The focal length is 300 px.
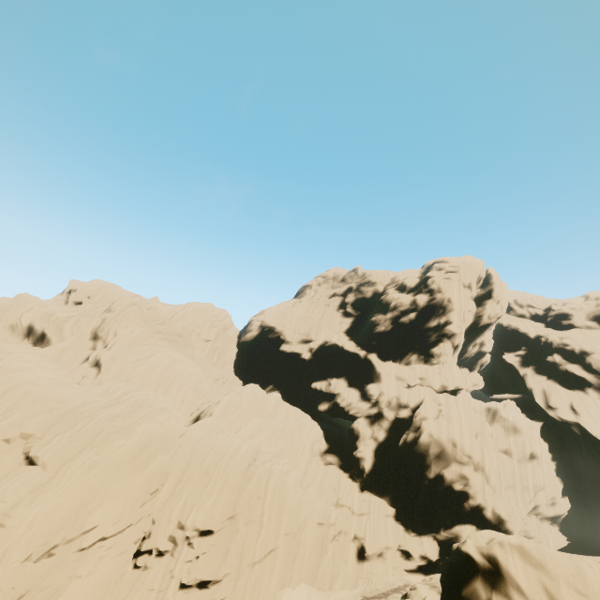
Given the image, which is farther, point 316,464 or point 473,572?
point 316,464

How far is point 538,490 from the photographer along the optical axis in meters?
32.2

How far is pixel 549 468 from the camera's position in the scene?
3353cm

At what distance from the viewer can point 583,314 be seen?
51.8 meters

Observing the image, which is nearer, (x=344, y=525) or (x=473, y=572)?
(x=473, y=572)

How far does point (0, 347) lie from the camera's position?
2828cm

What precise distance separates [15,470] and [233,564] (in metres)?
14.6

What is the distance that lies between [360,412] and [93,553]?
2681 cm

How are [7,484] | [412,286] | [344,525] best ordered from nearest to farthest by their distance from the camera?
[7,484]
[344,525]
[412,286]

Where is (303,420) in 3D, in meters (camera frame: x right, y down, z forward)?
(0.40, 14.73, 36.69)

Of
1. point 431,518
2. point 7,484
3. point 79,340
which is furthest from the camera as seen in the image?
point 79,340

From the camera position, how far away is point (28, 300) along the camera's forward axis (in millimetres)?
35031

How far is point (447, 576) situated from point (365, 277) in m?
46.5

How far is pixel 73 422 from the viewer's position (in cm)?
1988

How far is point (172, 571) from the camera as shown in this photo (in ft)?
61.2

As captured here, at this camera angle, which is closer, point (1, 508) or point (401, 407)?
point (1, 508)

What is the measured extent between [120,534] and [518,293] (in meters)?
82.7

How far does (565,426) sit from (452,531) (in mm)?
21186

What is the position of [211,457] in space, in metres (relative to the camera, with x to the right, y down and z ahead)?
(-6.89, 12.21, 23.33)

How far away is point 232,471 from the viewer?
22.9m

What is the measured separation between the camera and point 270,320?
166 ft

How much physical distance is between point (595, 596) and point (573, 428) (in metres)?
37.0

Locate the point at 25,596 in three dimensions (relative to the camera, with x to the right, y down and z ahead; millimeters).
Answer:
(-12825, 13878, 14031)
